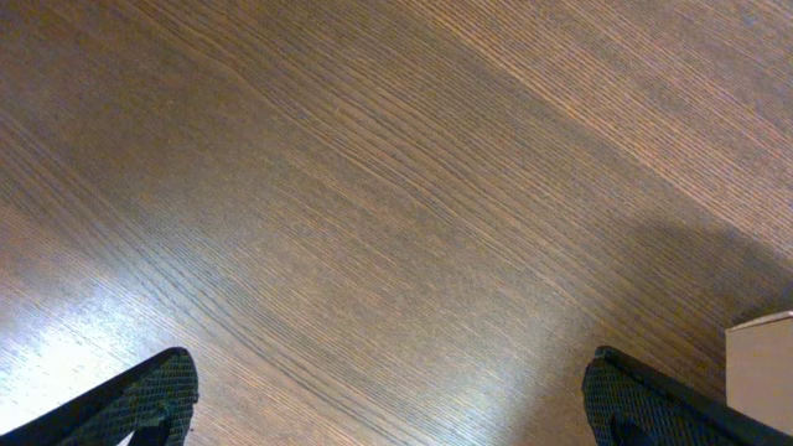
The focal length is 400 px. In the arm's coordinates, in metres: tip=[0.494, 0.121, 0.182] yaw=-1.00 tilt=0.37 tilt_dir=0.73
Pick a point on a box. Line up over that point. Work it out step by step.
Box: pixel (758, 338)
Where the gripper would land: (413, 245)
Error right in the image ≈ 0.216 m
Error up in the image ≈ -0.049 m
Image right, in the arm's axes = (cos(yaw), sin(yaw)) = (cos(-1.00), sin(-1.00)) = (0.540, -0.841)
Image up, in the arm's axes = (-sin(yaw), cos(yaw)) = (0.841, 0.540)
Move = error right × image right + error up × image up = 0.216 × (0.540, -0.841) + (-0.049) × (0.841, 0.540) = (0.075, -0.208) m
Goal = tip + move = (0.494, 0.121) + (0.075, -0.208) = (0.569, -0.087) m
Distance to move = √(0.075² + (-0.208)²) = 0.221 m
Lined up before the move (within 0.02 m)? 0.221 ≥ 0.02, so no
